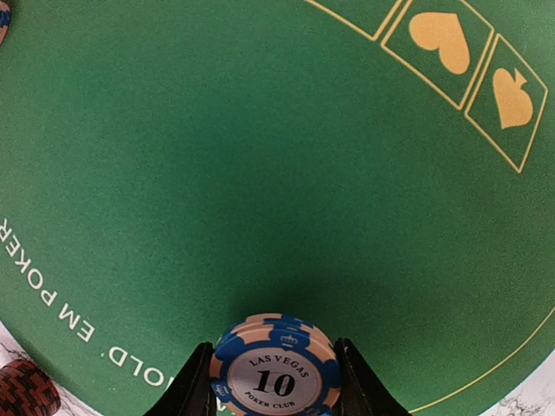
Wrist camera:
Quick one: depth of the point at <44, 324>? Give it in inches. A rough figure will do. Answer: 4 inches
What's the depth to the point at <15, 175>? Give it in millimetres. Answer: 101 millimetres
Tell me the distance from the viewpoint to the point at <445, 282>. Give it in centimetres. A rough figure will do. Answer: 11 centimetres
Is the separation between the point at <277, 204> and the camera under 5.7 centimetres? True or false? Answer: False
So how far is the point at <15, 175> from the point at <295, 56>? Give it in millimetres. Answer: 132 millimetres
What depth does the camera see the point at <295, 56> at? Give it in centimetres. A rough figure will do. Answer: 10 centimetres
